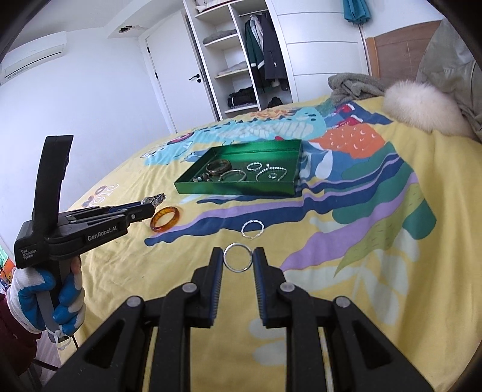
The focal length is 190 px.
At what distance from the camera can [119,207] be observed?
0.638 feet

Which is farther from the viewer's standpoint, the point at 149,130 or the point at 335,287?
the point at 149,130

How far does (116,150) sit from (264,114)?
1758 mm

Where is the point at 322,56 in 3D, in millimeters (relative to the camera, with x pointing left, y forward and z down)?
(-670, 1024, -1181)

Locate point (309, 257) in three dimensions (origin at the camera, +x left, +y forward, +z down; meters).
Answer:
(-0.093, 0.223, 0.072)

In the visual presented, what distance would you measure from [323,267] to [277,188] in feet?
0.606

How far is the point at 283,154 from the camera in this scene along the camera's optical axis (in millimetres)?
491

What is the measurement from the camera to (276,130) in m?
0.661

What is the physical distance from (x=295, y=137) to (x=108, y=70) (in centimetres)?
242.3

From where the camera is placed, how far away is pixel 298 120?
72.3 cm

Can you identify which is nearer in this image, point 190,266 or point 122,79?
point 190,266

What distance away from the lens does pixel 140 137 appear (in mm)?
2074

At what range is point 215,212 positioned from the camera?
36.3cm

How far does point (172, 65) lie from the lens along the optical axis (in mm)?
1771

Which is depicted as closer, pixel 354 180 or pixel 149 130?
pixel 354 180

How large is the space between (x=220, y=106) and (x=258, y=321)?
1.803 m

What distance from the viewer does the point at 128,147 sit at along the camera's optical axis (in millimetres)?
1914
